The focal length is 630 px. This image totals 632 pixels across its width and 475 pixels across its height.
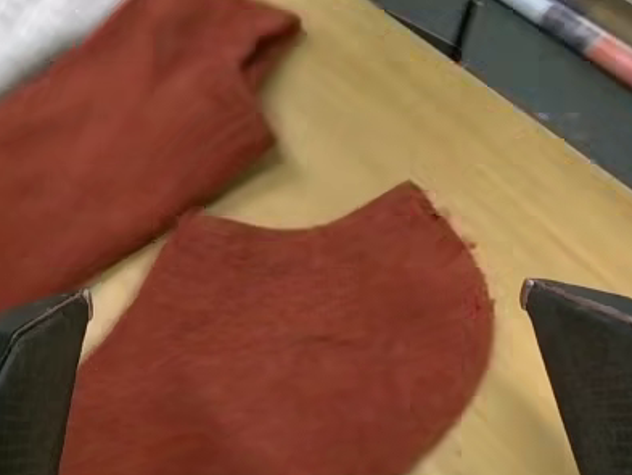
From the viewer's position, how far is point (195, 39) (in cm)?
22.5

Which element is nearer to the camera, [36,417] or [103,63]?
[36,417]

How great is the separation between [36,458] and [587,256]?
0.153 m

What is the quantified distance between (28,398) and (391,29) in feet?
0.626

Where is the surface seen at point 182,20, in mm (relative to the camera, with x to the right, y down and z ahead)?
(-50, -81, 229)

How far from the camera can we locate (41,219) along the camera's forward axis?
0.192m

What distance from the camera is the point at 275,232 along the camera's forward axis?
0.188 m

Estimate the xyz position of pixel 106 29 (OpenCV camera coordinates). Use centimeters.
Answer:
(-8.0, -8.0, 23.3)

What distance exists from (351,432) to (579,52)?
1.068 metres

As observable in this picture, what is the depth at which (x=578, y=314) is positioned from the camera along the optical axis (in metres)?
0.093

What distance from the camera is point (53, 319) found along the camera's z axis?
0.085 metres

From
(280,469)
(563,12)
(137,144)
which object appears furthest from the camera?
(563,12)

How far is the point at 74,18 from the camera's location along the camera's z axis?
0.237 meters

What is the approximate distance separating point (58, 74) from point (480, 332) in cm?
17.2

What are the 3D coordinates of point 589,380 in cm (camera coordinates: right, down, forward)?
(3.7, 2.0, 9.0)

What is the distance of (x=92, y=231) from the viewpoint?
192mm

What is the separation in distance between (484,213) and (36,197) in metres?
0.140

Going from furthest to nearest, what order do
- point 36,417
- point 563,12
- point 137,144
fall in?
point 563,12 → point 137,144 → point 36,417

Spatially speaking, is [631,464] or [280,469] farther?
[280,469]

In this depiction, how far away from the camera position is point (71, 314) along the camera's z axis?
0.093 m

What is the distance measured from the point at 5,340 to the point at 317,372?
103 millimetres

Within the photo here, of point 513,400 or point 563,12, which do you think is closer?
point 513,400

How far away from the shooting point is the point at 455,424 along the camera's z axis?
0.159m
